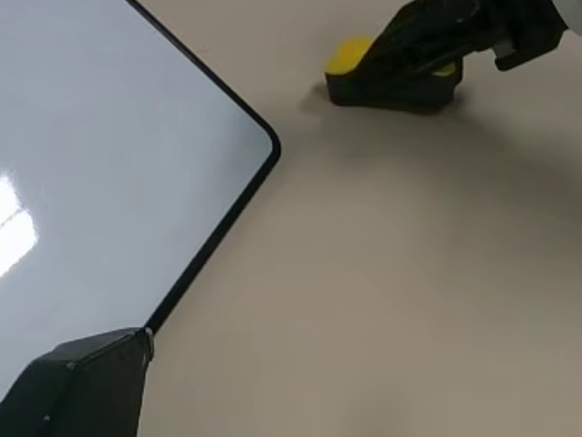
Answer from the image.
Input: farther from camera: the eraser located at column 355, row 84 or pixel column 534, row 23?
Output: The eraser located at column 355, row 84
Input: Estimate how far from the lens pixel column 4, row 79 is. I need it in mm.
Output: 258mm
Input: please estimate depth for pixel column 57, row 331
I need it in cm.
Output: 23.3cm
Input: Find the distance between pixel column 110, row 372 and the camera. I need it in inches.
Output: 3.3in
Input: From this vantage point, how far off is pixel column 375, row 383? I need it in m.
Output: 0.238m
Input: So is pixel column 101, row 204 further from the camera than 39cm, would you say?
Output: No
